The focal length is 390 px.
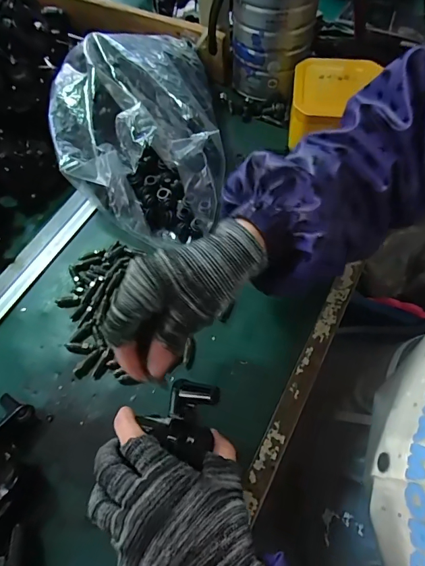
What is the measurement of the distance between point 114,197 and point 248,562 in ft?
1.06

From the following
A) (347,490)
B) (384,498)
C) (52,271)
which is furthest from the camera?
(52,271)

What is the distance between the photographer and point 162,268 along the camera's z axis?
0.24 metres

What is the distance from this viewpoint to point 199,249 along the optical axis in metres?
0.26

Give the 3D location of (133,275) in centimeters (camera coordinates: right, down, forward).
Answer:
(-4.8, -0.5, 24.0)

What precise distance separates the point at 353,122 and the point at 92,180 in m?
0.26

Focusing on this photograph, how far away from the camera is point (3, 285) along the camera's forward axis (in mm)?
399

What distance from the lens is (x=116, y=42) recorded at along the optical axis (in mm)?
458

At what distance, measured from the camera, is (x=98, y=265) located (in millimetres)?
407

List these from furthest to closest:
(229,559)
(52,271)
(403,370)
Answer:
(52,271) → (403,370) → (229,559)

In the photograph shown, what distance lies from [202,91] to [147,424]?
38.5 cm

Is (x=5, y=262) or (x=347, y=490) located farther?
(x=5, y=262)

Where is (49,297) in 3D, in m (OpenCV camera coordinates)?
(-0.162, 0.014, 0.391)

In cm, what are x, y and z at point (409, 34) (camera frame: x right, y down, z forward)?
(28.7, -36.4, 57.4)

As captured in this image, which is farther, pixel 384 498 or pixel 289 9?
pixel 289 9

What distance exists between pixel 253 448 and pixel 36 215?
349mm

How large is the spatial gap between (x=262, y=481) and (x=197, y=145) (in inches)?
12.32

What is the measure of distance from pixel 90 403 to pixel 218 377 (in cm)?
11.4

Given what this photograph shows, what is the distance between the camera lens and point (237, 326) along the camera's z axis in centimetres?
36.8

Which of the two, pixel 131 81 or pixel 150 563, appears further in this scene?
pixel 131 81

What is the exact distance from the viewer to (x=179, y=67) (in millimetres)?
455

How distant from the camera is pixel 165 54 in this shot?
0.45 metres

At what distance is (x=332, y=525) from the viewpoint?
1.162ft
